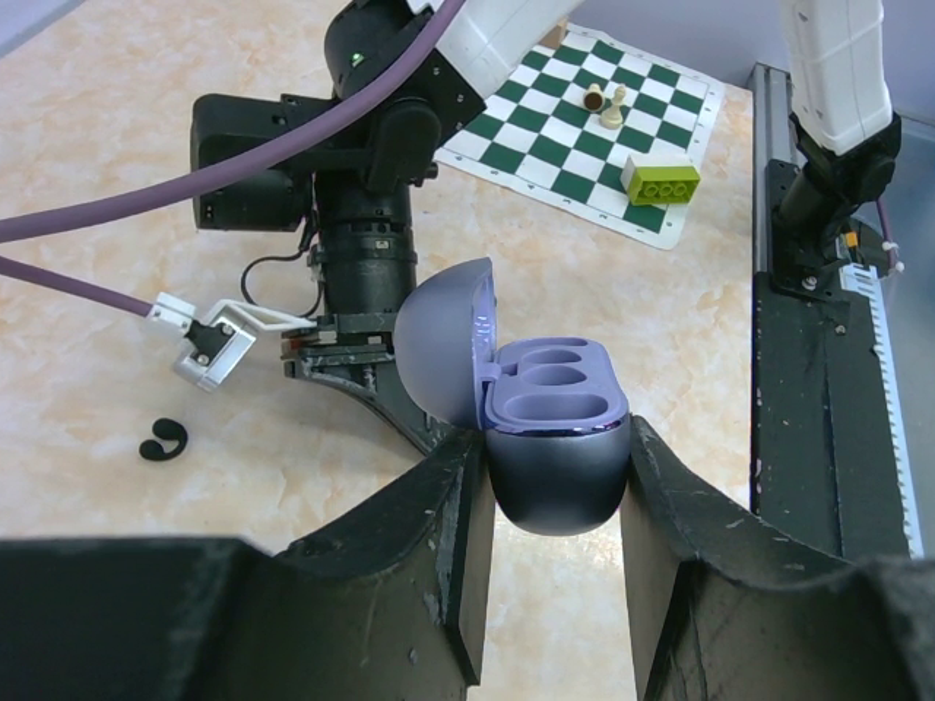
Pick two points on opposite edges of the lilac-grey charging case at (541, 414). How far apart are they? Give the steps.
True size ≈ 5.6 cm
Opposite edges: (431, 278), (616, 506)
Size in pixels = √((616 - 431)² + (506 - 278)²) = 294 px
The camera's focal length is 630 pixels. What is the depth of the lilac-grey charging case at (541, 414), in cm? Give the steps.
Depth = focal length × true size / size in pixels = 630 × 5.6 / 294 = 12.0 cm
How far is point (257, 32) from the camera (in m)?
0.652
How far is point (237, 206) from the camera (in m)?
0.336
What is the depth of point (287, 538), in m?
0.376
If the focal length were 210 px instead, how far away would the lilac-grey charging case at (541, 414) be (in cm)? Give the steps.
Depth = focal length × true size / size in pixels = 210 × 5.6 / 294 = 4.0 cm
